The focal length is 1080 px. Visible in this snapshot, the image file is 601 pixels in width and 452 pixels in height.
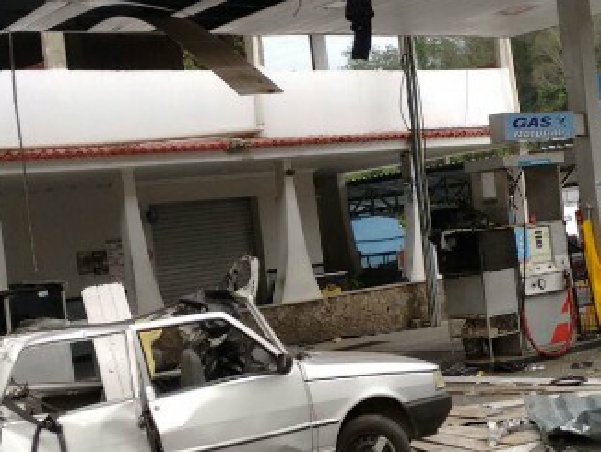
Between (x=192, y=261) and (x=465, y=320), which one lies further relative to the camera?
(x=192, y=261)

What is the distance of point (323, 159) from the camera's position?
21.5 meters

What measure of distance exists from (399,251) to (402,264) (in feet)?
8.29

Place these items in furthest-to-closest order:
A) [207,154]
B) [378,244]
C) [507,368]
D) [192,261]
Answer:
[378,244] → [192,261] → [207,154] → [507,368]

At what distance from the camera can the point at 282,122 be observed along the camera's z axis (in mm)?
20120

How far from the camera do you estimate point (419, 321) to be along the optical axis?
2213 cm

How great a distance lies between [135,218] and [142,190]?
2802 mm

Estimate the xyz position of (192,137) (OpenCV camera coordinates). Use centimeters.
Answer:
(-189, -155, 1904)

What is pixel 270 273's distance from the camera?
22.7 meters

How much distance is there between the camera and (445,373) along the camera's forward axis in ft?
48.4

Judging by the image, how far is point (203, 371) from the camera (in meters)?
8.18

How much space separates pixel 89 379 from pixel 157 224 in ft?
44.5

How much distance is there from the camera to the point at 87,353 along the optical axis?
26.5 feet

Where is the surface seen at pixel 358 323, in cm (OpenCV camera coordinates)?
(115, 193, 2128)

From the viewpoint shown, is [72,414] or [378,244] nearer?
[72,414]

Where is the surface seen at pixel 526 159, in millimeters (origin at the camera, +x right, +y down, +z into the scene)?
(3180, -935, 15094)

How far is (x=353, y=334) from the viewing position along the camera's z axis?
2112 centimetres

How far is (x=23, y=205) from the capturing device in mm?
20097

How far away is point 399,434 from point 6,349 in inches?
120

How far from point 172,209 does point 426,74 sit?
19.5 feet

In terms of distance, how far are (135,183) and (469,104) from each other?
734 centimetres

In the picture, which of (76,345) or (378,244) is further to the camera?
(378,244)

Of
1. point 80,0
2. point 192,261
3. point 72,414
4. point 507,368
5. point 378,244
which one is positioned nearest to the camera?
point 72,414
